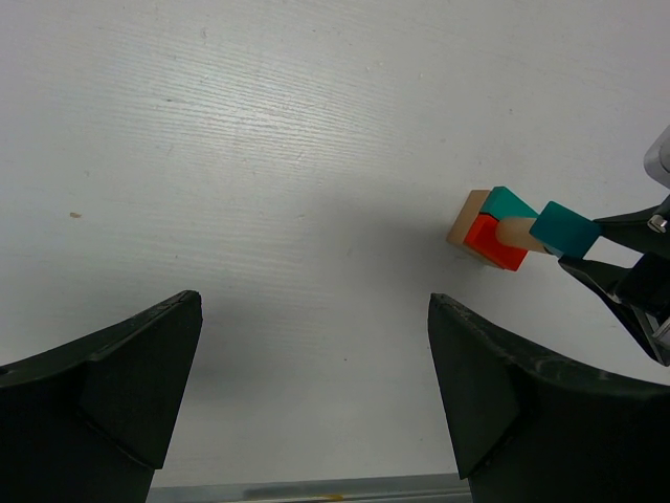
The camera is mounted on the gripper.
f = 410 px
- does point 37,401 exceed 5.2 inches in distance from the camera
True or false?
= False
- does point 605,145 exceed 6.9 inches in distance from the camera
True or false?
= True
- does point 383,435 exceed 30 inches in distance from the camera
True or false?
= False
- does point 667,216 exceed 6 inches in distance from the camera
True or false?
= True
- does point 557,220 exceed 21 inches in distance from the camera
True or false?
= False
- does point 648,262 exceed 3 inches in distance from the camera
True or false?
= True
